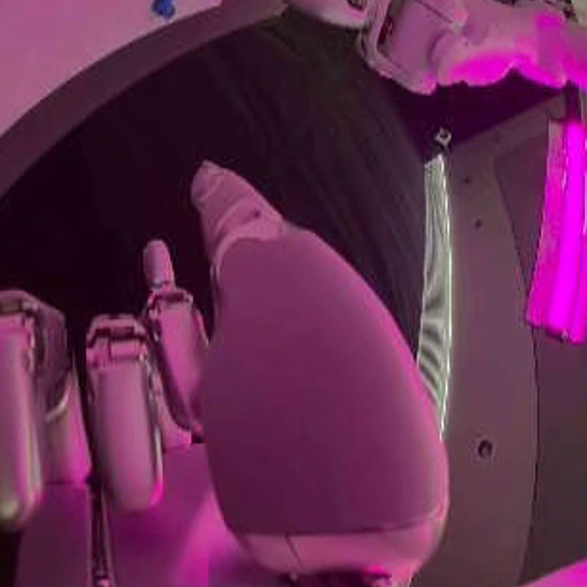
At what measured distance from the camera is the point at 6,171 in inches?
5.67

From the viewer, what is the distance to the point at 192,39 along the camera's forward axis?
341 millimetres

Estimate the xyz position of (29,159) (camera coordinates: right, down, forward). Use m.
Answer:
(-0.289, -0.127, 0.172)

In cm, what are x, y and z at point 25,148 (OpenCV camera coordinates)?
(-27.5, -12.9, 15.6)

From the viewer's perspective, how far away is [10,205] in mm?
165

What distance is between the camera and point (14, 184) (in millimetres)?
165

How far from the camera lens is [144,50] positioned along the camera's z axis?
249mm

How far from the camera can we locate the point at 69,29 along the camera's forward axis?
112 millimetres

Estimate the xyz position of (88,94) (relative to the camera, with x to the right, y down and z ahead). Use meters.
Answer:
(-0.237, -0.201, 0.210)

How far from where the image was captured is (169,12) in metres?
0.195

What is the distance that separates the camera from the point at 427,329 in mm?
1694

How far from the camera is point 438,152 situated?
2506 millimetres
